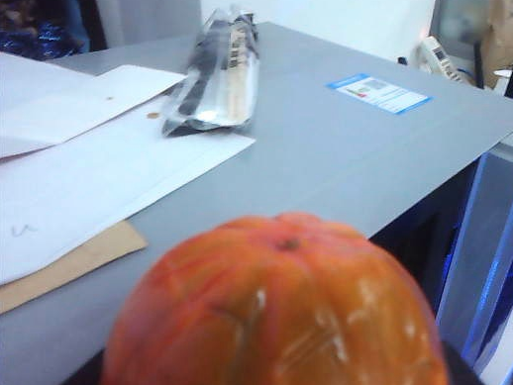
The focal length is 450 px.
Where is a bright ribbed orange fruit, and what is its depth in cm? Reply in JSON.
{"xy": [282, 310], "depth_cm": 7.0}
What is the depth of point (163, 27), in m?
0.592
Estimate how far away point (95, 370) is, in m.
0.088
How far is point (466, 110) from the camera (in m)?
0.308
